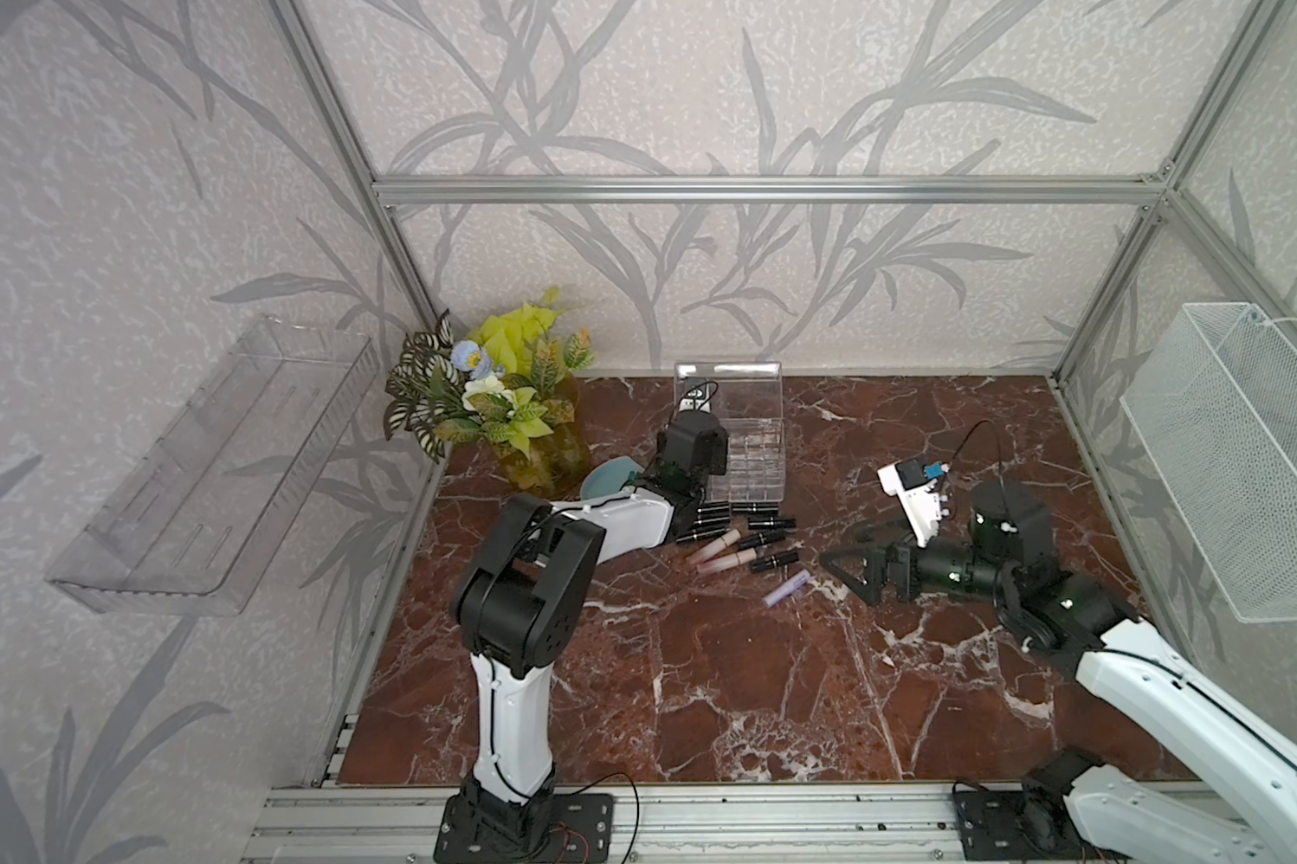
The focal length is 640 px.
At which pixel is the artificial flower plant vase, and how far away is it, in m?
(507, 383), 0.908 m
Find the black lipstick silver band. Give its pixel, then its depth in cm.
(764, 565), 96.7 cm
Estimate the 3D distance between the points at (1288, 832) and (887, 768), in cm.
44.6
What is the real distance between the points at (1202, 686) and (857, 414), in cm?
73.0
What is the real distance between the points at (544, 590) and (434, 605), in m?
0.512
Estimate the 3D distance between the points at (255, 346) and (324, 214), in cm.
23.3
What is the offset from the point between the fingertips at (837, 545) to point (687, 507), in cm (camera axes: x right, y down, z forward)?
-17.6, -4.0, 3.0
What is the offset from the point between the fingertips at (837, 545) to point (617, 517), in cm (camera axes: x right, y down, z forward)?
-23.5, -4.7, -10.3
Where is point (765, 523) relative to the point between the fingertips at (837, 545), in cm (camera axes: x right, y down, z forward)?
-7.0, 1.5, 27.2
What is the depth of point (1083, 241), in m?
1.060
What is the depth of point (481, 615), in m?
0.530
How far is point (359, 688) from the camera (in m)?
0.881
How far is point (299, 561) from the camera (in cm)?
84.4
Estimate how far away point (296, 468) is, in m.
0.645
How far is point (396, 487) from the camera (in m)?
1.067
